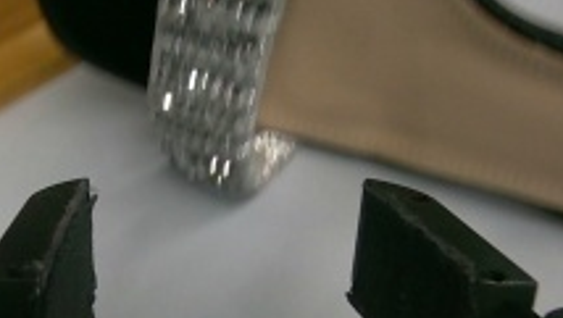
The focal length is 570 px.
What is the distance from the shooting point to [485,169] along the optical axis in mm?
189

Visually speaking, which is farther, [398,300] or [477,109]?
[477,109]

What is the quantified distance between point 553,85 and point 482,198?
0.043 meters

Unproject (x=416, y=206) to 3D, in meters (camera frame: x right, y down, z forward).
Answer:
(0.021, 0.008, 0.095)

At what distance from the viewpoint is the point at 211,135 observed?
161 millimetres

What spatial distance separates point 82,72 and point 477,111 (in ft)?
0.449

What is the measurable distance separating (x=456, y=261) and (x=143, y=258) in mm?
111

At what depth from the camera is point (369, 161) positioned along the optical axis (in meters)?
0.203

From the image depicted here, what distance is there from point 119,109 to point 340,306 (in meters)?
0.102

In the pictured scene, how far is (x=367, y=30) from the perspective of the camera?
0.175 metres

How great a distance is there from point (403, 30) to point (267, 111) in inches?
1.87

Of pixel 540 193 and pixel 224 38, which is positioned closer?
pixel 224 38

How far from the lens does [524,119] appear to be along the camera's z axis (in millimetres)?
179

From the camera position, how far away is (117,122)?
0.652ft

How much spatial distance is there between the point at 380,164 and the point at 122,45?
0.095 metres

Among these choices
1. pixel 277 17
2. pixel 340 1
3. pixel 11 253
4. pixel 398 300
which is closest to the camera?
pixel 11 253

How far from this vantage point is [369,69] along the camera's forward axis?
0.181m

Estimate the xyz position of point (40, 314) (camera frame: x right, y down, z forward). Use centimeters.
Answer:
(-2.9, 1.9, 6.5)

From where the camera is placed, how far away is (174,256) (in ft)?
0.560

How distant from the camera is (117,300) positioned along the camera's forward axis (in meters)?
0.158

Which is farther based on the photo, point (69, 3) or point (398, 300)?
point (69, 3)

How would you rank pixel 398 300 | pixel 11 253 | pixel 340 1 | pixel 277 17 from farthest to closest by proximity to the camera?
pixel 340 1 → pixel 277 17 → pixel 398 300 → pixel 11 253

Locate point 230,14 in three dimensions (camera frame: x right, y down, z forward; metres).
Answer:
(-0.013, -0.036, 0.145)
